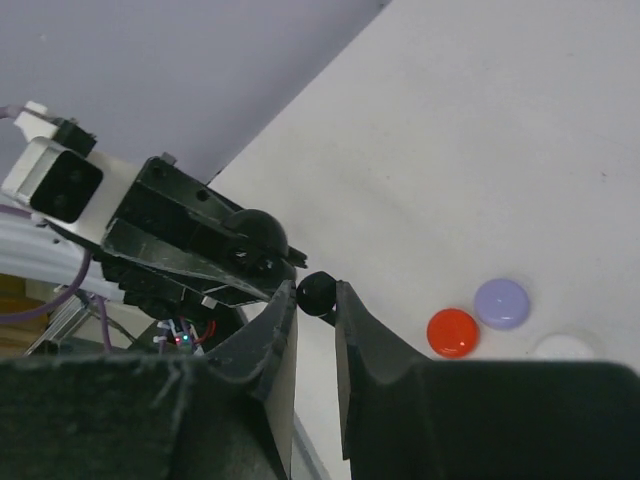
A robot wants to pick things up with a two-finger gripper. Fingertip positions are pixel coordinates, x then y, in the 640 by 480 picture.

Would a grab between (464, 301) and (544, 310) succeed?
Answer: Yes

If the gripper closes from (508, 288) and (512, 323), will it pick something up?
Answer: No

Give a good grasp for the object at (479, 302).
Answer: [[474, 279], [533, 337]]

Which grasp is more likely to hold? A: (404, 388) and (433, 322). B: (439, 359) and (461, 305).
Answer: B

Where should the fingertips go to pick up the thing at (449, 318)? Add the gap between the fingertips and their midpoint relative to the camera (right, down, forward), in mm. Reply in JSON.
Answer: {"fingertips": [[445, 367], [463, 300]], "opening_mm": 69, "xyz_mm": [132, 90, 386]}

